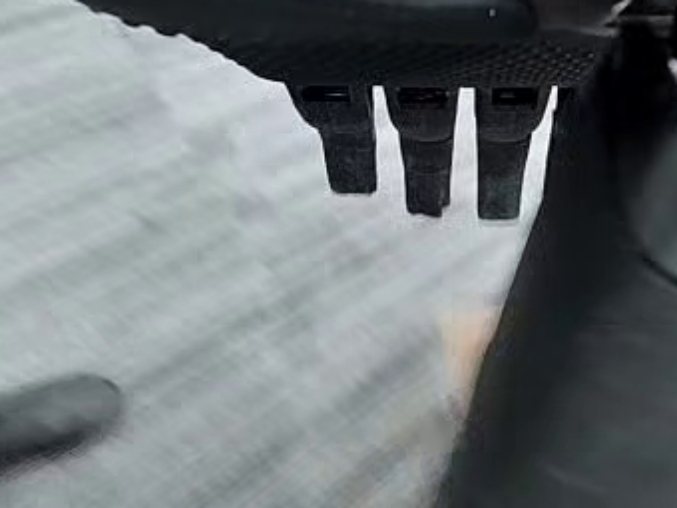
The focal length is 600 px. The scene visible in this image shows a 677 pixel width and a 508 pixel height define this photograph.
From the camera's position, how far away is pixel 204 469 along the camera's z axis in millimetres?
653

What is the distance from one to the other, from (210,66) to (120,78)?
0.085 meters

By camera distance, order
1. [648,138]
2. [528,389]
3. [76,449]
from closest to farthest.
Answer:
[648,138] → [528,389] → [76,449]

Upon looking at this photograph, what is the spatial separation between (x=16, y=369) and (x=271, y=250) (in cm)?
23.4

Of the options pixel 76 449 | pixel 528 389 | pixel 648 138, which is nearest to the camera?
pixel 648 138

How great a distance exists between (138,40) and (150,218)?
0.182 meters

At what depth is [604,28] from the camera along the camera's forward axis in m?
0.052

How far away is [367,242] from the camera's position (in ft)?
2.389

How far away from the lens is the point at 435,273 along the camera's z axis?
757mm

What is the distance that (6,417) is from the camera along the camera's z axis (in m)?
0.602

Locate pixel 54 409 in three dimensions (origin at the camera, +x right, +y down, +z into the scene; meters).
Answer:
(-0.236, 0.131, 0.615)

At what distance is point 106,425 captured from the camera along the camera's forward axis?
24.72 inches

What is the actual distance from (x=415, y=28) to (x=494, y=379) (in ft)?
0.141

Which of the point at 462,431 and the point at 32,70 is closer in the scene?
the point at 462,431

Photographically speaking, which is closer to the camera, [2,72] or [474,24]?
[474,24]

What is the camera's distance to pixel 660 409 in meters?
0.058

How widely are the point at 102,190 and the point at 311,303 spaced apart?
23.1cm

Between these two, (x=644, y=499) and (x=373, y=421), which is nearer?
(x=644, y=499)

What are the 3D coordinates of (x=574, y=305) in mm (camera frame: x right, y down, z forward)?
(24, 6, 60)

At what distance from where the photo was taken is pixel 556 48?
0.068 m

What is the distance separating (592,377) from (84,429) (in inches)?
24.64

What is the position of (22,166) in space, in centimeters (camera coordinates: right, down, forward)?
(-27.5, -8.2, 62.0)

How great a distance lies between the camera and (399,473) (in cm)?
72.0
